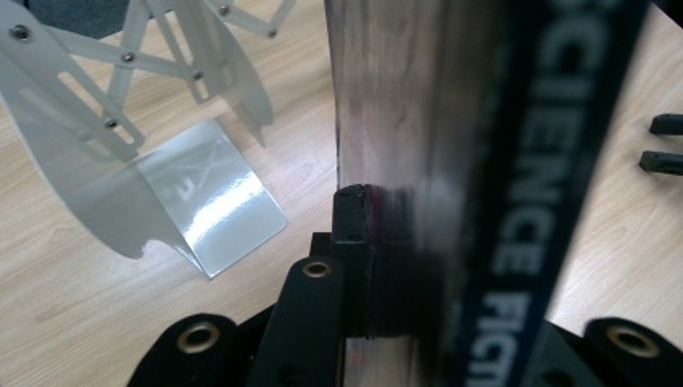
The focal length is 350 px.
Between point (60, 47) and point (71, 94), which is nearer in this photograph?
point (60, 47)

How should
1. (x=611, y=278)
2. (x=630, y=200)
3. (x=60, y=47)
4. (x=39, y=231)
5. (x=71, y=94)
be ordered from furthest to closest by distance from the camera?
(x=630, y=200) → (x=611, y=278) → (x=39, y=231) → (x=71, y=94) → (x=60, y=47)

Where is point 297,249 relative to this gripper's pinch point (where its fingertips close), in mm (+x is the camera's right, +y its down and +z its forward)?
(-49, 43, 201)

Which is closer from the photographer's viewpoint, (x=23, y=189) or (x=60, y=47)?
(x=60, y=47)

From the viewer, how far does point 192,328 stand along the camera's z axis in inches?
2.43

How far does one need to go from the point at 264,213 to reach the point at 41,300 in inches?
7.52

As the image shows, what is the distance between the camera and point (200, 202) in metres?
0.317

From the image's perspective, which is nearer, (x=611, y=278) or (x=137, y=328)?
(x=137, y=328)

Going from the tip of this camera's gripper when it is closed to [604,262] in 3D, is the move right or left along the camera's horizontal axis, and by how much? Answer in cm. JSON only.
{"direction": "right", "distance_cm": 24.5}

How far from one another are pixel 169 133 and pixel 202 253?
0.408 ft

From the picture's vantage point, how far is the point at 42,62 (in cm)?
20.5

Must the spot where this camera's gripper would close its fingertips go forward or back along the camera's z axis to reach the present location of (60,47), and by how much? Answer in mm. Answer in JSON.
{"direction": "forward", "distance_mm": 95}

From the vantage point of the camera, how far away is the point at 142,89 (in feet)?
1.143

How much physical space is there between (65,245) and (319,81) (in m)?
0.280

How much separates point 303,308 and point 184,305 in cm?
26.8

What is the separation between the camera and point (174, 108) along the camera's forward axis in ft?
1.133

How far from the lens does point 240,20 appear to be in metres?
0.283

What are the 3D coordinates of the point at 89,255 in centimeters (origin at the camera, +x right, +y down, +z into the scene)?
(-21.4, 5.3, 29.5)

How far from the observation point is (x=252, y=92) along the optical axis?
0.239 m

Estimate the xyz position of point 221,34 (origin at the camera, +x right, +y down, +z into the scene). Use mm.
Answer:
(-73, -98, 214)

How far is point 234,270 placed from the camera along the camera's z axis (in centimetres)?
30.3

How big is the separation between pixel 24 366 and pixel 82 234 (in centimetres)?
10.4

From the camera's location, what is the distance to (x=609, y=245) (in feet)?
1.118

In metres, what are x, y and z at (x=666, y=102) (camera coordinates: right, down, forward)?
(0.382, -0.107, 0.407)

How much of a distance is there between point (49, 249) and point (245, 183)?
0.564 ft

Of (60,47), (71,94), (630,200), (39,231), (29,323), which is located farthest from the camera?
(630,200)

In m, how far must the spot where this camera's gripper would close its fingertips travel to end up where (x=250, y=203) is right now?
0.229
